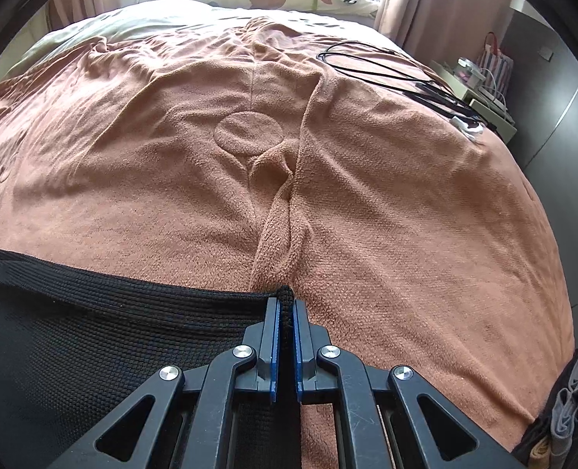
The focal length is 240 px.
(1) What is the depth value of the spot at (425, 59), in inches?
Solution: About 34.1 inches.
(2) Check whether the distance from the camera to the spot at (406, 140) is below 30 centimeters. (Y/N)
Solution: Y.
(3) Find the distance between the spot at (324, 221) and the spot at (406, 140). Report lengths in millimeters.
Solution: About 118 millimeters.
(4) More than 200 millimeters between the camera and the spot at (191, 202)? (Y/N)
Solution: N.
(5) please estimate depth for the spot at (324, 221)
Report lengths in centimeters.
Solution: About 15.2 centimeters.
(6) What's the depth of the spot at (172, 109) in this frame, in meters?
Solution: About 0.172 meters.
